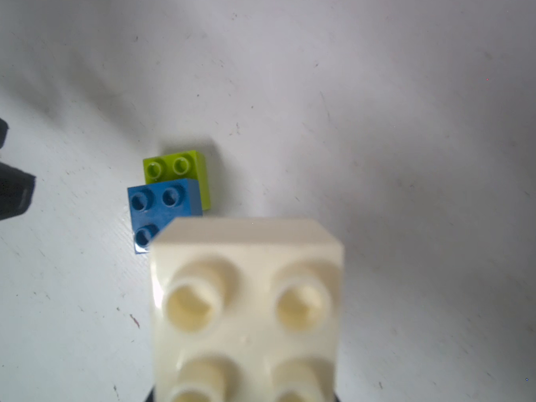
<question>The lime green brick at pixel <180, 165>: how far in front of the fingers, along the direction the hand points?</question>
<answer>0.075 meters</answer>
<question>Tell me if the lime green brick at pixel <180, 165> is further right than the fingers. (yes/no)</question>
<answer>no</answer>
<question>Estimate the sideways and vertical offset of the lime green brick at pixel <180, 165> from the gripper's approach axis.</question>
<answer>left: 0.032 meters and up: 0.039 meters</answer>
